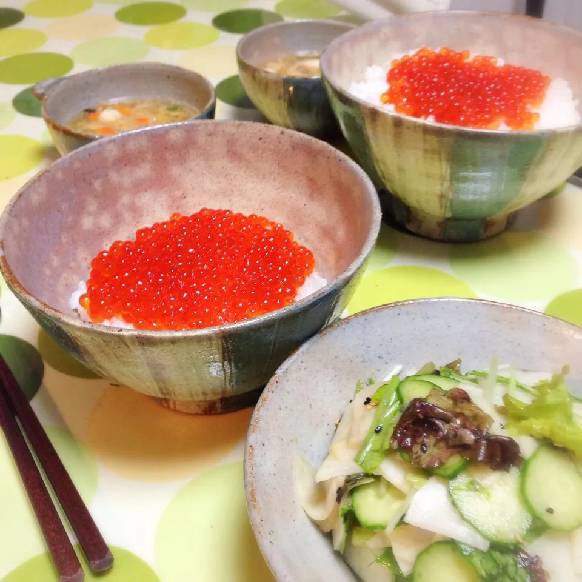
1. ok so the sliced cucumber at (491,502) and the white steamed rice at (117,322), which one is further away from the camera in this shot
the white steamed rice
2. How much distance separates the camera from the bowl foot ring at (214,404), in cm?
roughly 37.2 cm
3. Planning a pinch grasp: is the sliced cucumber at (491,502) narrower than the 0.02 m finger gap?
no
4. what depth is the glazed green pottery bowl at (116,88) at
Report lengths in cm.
roughly 56.5 cm
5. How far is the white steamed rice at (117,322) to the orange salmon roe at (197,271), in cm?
roughly 4.2 cm
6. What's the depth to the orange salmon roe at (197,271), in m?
roughly 0.396 m
